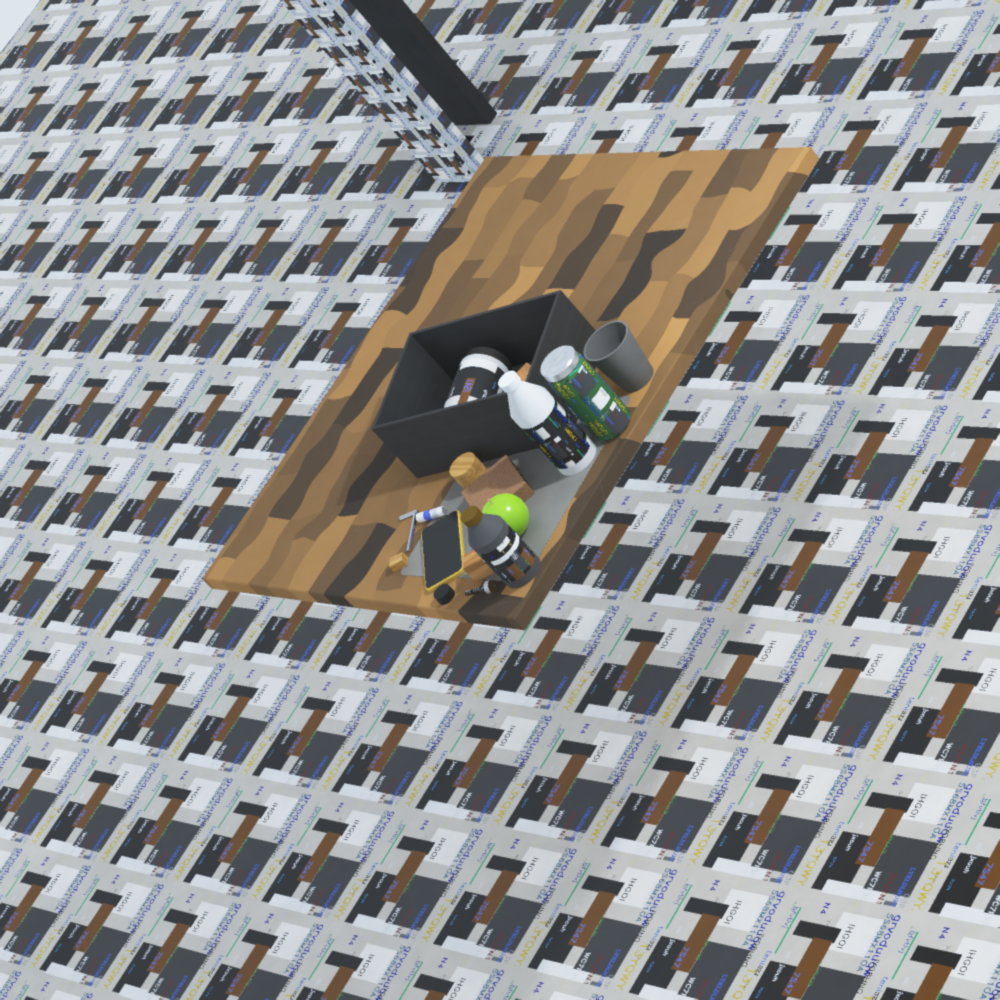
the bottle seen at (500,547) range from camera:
4.7 meters
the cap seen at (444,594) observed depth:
4.9 meters
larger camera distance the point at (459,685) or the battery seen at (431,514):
The point at (459,685)
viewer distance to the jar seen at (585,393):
4.8 meters
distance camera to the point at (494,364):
5.1 meters
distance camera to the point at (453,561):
4.9 meters
